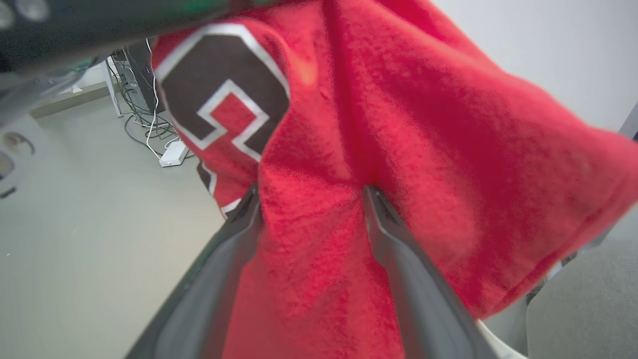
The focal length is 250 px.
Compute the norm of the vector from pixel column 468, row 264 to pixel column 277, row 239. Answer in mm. 83 millimeters
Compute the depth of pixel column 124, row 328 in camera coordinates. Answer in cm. 54.6 centimeters
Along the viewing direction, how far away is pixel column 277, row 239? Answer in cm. 9.8 centimeters
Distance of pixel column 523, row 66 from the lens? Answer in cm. 44.8 centimeters
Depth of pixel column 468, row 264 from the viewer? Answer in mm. 103 millimeters
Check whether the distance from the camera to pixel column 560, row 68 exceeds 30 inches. No
